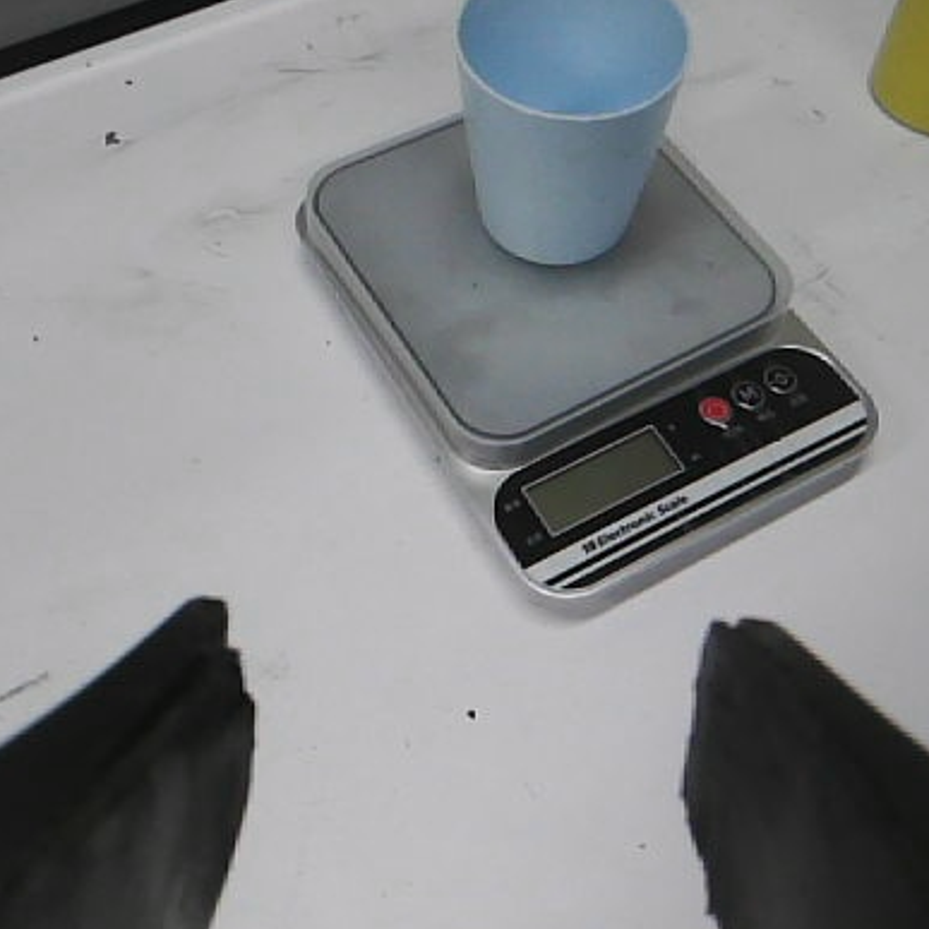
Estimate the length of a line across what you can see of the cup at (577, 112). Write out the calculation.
Real size ~ 6.5 cm
Edges: (464, 112), (668, 112)
Apparent size = 668 - 464 = 204 px
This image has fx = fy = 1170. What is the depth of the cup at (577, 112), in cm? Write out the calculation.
Distance = focal length * real size / apparent size = 1170 * 6.5 / 204 = 37.3 cm
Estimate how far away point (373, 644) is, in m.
0.388
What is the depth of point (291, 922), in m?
0.341
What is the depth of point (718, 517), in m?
0.396
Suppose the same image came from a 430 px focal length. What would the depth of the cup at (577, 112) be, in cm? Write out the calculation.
Distance = focal length * real size / apparent size = 430 * 6.5 / 204 = 13.7 cm
